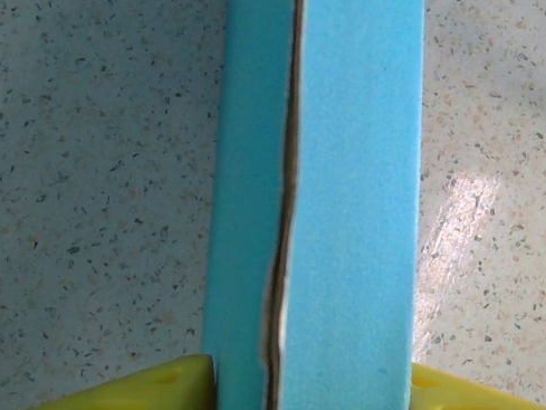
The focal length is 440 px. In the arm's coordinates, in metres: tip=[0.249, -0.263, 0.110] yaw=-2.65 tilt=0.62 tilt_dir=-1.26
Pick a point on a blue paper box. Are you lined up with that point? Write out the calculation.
Blue paper box: at (323, 201)
Going straight down, the gripper lands at: (293, 381)
Error right in the picture: about 0.001 m
Error up in the picture: about 0.034 m
Picture right, in the arm's axes = (cos(yaw), sin(yaw)) = (cos(-2.65), sin(-2.65)) = (-0.882, -0.472)
Picture up, in the arm's axes = (-sin(yaw), cos(yaw)) = (0.472, -0.882)
Move = error right * picture right + error up * picture up = 0.001 * (-0.882, -0.472) + 0.034 * (0.472, -0.882) = (0.015, -0.030) m
New position = tip + move = (0.249, -0.263) + (0.015, -0.030) = (0.264, -0.293) m
Distance to move = sqrt(0.015^2 + (-0.030)^2) = 0.034 m
Lined up (within 0.02 m)? 0.034 >= 0.02, so no
